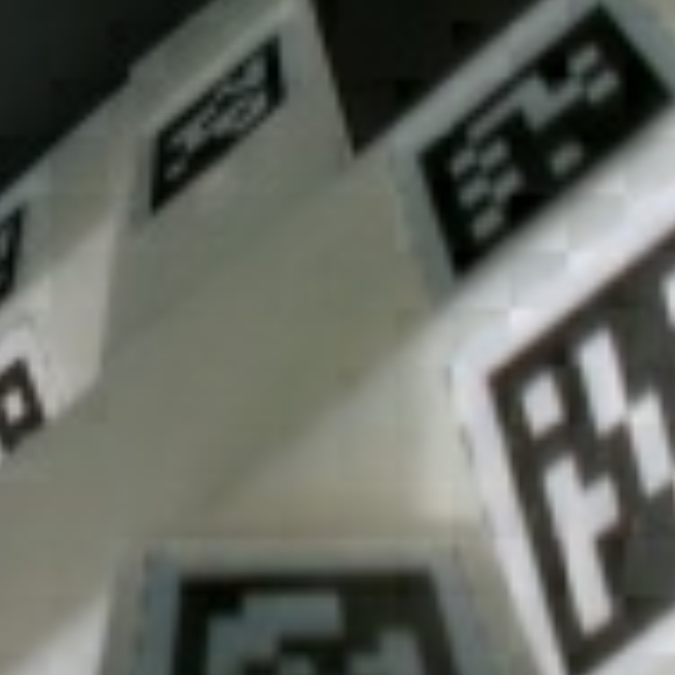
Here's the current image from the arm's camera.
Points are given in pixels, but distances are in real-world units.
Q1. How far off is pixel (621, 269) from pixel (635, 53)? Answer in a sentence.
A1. That's roughly 1.5 cm.

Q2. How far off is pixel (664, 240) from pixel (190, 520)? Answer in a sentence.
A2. That's roughly 4.2 cm.

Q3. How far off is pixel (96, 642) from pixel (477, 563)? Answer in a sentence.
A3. That's roughly 3.3 cm.

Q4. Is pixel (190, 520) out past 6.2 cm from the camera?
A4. yes

